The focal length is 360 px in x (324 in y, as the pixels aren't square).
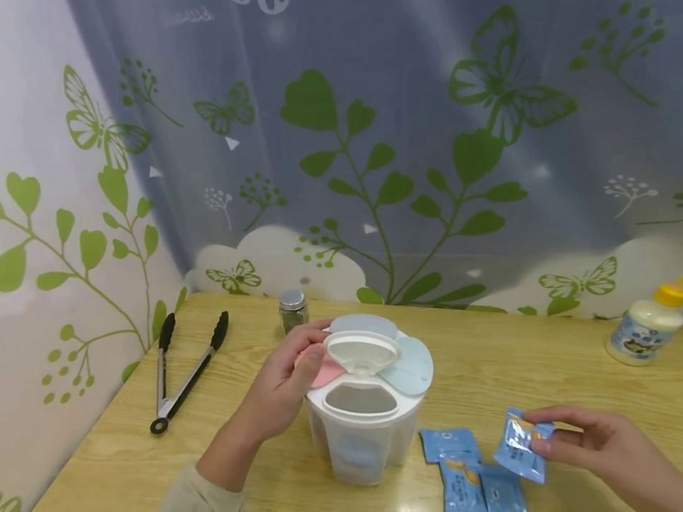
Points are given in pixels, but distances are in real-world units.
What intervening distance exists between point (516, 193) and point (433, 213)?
113mm

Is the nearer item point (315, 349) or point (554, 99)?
point (315, 349)

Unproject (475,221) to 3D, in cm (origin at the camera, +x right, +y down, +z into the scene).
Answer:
(20.0, -5.8, 55.6)

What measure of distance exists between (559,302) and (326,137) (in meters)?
0.508

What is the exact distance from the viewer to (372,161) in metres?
0.523

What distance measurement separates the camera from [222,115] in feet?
1.649

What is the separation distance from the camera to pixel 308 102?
479 mm

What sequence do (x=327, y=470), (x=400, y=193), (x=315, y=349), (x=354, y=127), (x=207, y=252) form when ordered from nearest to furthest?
(x=315, y=349), (x=327, y=470), (x=354, y=127), (x=400, y=193), (x=207, y=252)

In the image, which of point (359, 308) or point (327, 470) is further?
point (359, 308)

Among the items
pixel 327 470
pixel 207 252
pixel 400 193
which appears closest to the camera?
pixel 327 470

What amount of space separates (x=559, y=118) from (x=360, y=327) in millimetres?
383

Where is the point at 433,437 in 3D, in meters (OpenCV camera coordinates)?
(0.119, 0.265, 0.478)

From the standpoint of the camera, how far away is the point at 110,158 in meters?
0.518

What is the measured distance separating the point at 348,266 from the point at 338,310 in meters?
0.105

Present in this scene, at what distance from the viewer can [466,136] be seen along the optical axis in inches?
18.73

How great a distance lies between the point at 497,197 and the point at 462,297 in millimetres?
235

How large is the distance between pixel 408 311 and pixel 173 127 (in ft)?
1.769

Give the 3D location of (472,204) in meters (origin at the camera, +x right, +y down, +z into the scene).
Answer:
(0.189, -0.084, 0.535)

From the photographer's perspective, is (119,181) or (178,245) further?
(178,245)

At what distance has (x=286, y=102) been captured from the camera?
1.586 feet

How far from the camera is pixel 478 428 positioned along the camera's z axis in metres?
0.497

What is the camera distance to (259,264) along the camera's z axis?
678 mm

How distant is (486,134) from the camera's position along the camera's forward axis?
476 mm
